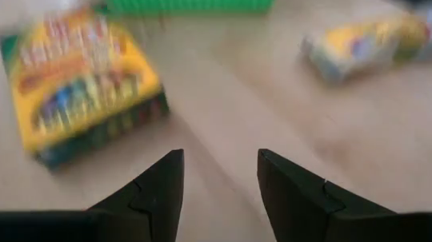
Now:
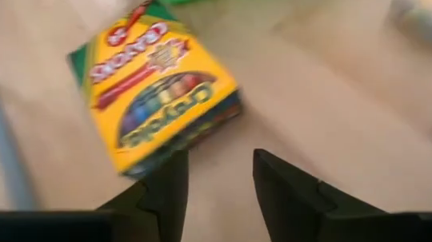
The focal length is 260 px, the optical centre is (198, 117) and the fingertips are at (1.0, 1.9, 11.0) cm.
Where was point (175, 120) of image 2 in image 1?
[98, 112]
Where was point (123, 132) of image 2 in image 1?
[42, 117]
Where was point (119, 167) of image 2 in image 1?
[29, 148]
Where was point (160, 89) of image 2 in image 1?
[90, 83]
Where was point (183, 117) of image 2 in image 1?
[106, 110]
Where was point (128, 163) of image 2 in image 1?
[39, 145]
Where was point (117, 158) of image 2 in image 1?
[28, 139]
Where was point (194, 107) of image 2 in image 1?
[120, 103]
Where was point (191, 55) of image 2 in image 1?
[127, 58]
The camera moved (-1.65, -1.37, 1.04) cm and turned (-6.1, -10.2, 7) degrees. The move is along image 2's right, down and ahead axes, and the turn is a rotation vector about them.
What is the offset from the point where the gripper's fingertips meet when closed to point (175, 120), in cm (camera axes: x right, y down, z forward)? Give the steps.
Same point in image 1: (98, 112)
Lens distortion: small
Corrected for the turn = (98, 112) rotated by (6.1, 10.2, -7) degrees = (146, 94)
Disparity in x = 146 - 175 = -29 px
Pixels from centre = 146 - 198 = -52 px
Depth = (focal length × move right - pixels from centre × move ahead) / disparity = (260 × (-1.65) - (-52) × 1.04) / (-29) = (-429 - (-54.08)) / (-29) = -374.92 / (-29) = 12.9 cm
Right of the camera = (x - centre x) × depth / focal length = (175 - 198) × 12.9 / 260 = -1.1 cm
Down from the camera = (y - centre y) × depth / focal length = (120 - 117) × 12.9 / 260 = 0.1 cm
From the fingertips = (right, down, depth) - fingertips = (-1.1, 0.1, 12.9) - (1.0, 1.9, 11.0) = (-2.1, -1.8, 1.9) cm
Between the fingers? no
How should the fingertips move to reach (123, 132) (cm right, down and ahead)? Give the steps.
Same point in image 1: (42, 117)
Lens distortion: small
Corrected for the turn = (42, 117) rotated by (6.1, 10.2, -7) degrees = (99, 105)
Disparity in y = 105 - 132 = -27 px
Pixels from centre = 105 - 117 = -12 px
Depth = (focal length × move down - pixels from centre × move ahead) / disparity = (260 × (-1.37) - (-12) × 1.04) / (-27) = (-356.2 - (-12.48)) / (-27) = -343.72 / (-27) = 12.7 cm
Right of the camera = (x - centre x) × depth / focal length = (123 - 198) × 12.7 / 260 = -3.7 cm
Down from the camera = (y - centre y) × depth / focal length = (132 - 117) × 12.7 / 260 = 0.7 cm
From the fingertips = (right, down, depth) - fingertips = (-3.7, 0.7, 12.7) - (1.0, 1.9, 11.0) = (-4.7, -1.2, 1.7) cm
Between the fingers? no
